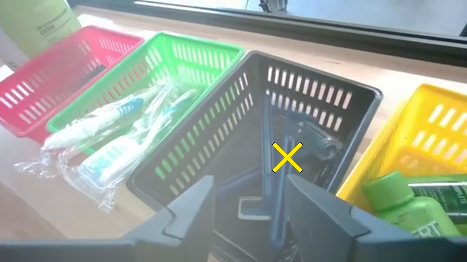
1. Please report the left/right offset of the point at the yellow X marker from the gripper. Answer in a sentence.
Relative to the jaws, the side-to-side position of the point at the yellow X marker is 3.5cm to the right.
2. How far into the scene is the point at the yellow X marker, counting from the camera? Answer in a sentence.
From the viewpoint of this photo, the point at the yellow X marker is 20.2cm away.
